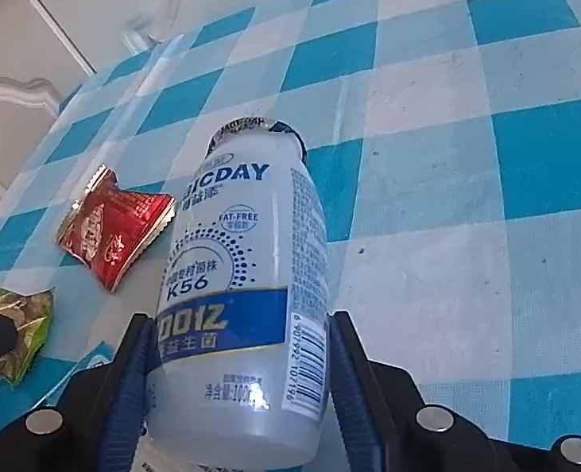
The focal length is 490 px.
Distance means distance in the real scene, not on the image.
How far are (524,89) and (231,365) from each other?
0.558ft

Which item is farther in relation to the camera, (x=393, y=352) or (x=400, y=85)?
(x=400, y=85)

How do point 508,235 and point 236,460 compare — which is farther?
point 508,235

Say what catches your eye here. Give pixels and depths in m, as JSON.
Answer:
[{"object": "stiff plastic bottle", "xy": [244, 299], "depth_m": 0.101}]

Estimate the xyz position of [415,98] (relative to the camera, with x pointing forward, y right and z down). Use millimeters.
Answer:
(215, 58, -62)

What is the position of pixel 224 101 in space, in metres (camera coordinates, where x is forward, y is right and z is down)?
(0.295, -0.040, -0.084)

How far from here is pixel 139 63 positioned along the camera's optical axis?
42.4cm

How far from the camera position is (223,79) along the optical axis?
1.036ft

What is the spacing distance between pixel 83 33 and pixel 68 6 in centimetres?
3.4

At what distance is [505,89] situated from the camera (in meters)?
0.19

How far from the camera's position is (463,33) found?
231 millimetres

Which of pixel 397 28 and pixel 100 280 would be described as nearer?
pixel 100 280

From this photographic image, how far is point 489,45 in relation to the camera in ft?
0.70

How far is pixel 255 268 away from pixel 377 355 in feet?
0.20

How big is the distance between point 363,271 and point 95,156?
0.24 metres

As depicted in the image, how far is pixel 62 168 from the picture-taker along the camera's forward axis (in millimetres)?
348

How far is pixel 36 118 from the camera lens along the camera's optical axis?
54.6 centimetres

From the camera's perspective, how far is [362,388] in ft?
0.29
